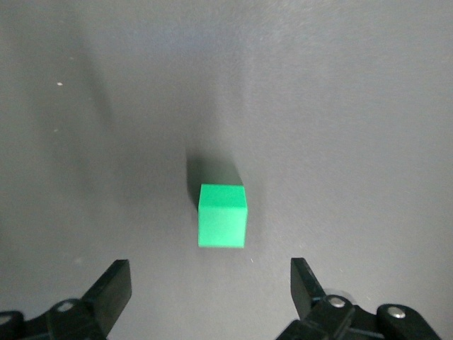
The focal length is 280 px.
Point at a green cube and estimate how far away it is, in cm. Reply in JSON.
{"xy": [221, 214], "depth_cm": 19.4}
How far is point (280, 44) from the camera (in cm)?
17.3
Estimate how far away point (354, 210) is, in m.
0.230
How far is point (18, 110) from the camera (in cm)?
18.6
